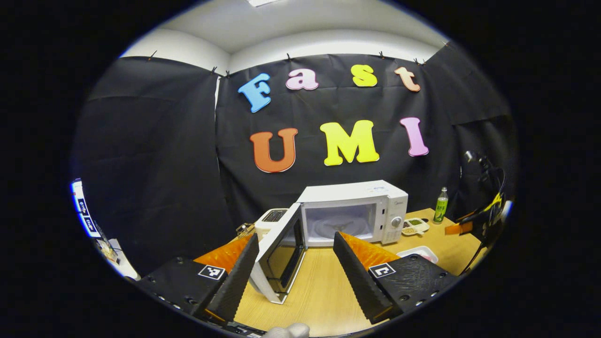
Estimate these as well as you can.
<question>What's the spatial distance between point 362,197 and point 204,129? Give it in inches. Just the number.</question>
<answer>39.3</answer>
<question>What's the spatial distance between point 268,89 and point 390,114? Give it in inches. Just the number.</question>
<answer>33.6</answer>
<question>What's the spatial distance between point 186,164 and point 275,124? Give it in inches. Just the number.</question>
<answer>24.8</answer>
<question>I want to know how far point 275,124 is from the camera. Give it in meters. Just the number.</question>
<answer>0.907</answer>
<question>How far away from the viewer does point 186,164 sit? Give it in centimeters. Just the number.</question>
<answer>71.4</answer>
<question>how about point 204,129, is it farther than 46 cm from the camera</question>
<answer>Yes</answer>
